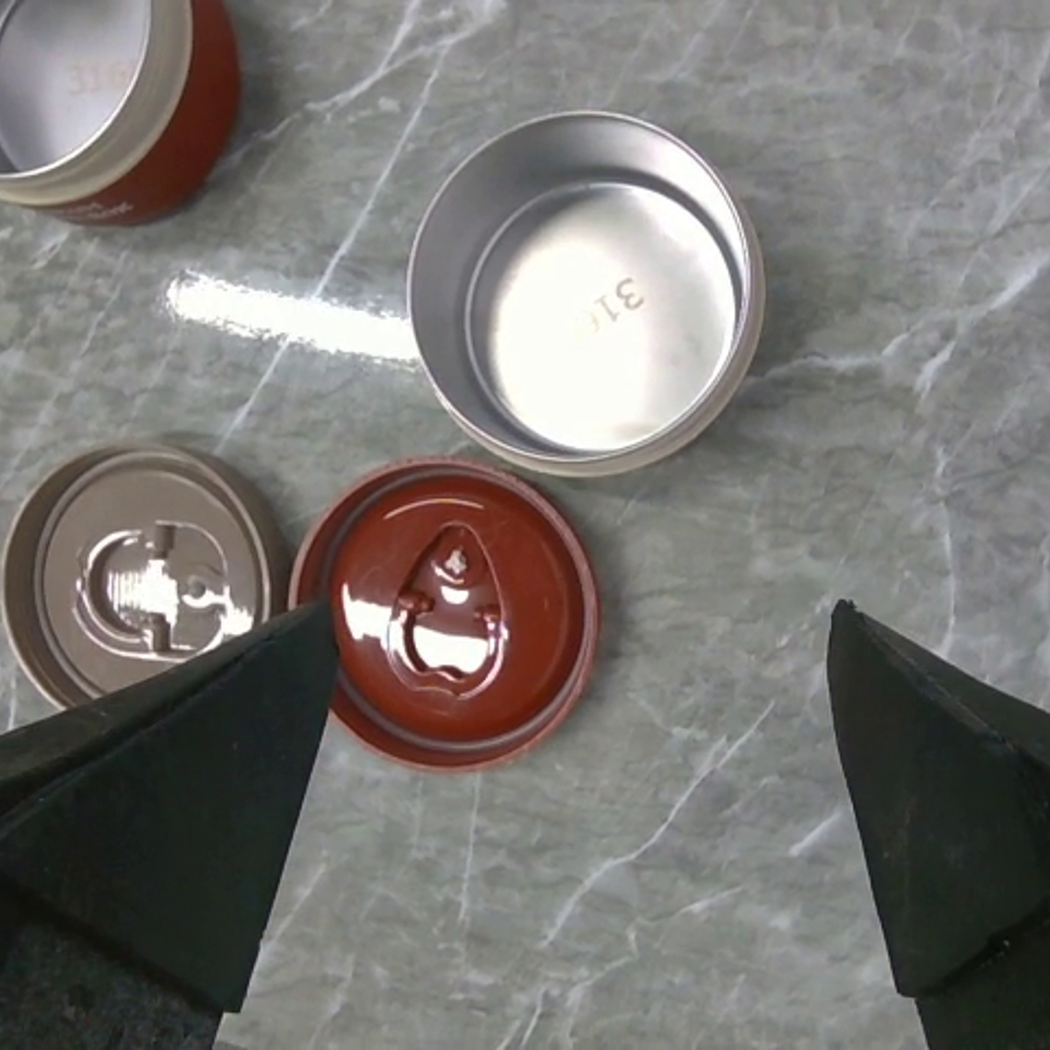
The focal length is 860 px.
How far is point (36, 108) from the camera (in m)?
0.349
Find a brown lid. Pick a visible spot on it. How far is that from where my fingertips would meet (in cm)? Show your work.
Where the fingertips would meet: pixel (576, 627), depth ~ 14.9 cm
Brown lid: pixel (145, 552), depth ~ 34.5 cm
Forward = object depth - fingertip depth = 34.5 - 14.9 = 19.6 cm
Right of the fingertips ~ -18.1 cm
Down from the fingertips ~ -0.5 cm
Total distance = sqrt(forward**2 + right**2 + down**2) = sqrt(19.6**2 + (-18.1)**2 + (-0.5)**2) = 26.7 cm
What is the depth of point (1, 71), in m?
0.352
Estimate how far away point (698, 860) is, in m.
0.325
